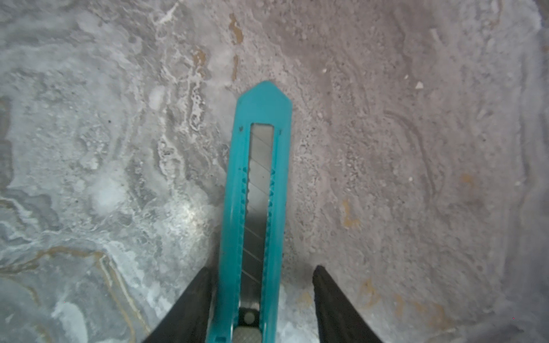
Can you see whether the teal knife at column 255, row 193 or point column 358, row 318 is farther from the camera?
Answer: teal knife at column 255, row 193
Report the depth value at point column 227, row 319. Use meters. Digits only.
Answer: 0.083
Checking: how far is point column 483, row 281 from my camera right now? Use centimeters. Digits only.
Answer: 10.4
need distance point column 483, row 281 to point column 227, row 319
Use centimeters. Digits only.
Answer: 13.6
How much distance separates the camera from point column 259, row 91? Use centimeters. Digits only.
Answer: 8.6
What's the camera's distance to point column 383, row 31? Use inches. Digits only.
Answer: 3.5
